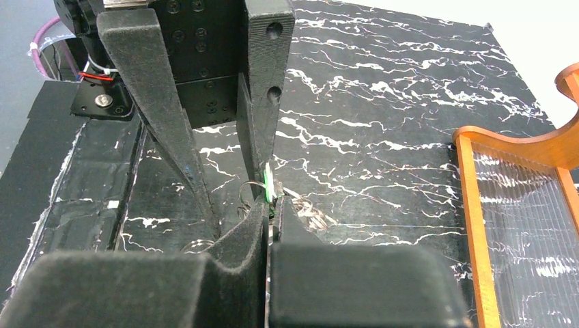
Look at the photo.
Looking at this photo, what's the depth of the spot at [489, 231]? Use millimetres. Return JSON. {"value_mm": 392}
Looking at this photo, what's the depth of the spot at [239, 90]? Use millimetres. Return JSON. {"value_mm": 166}
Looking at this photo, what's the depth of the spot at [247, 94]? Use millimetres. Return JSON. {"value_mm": 149}
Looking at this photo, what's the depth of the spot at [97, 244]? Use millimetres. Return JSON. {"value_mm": 292}
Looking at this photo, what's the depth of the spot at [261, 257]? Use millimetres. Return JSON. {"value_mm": 86}
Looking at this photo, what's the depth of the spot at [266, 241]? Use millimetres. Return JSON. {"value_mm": 102}
